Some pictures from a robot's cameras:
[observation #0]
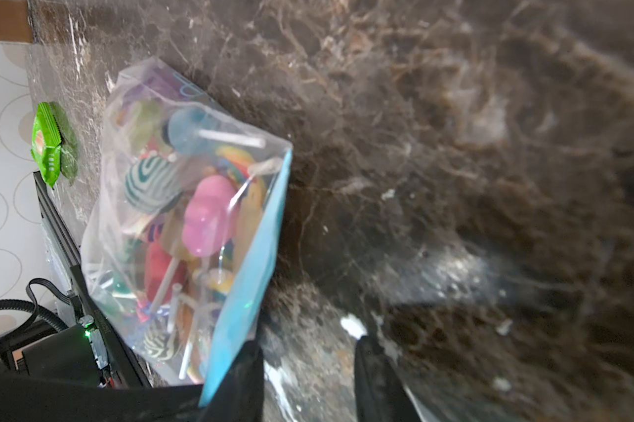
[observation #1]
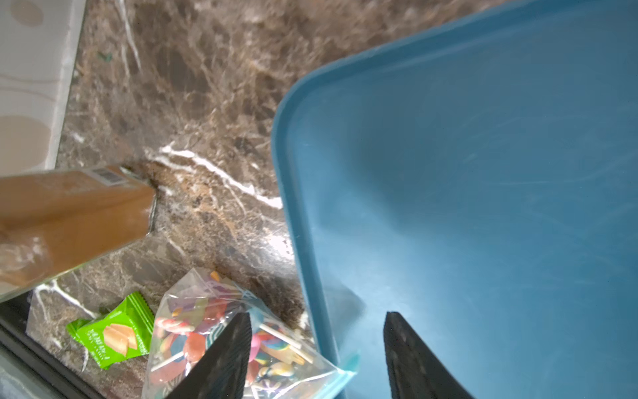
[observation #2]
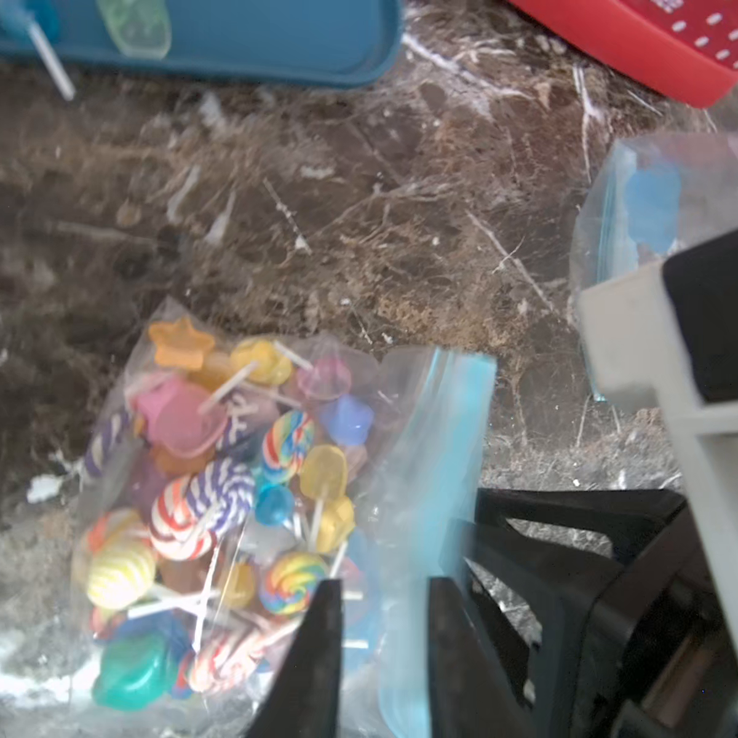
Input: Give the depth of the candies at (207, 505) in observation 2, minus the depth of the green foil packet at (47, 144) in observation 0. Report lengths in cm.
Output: -19.1
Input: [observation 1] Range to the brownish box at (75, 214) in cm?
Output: 11.6
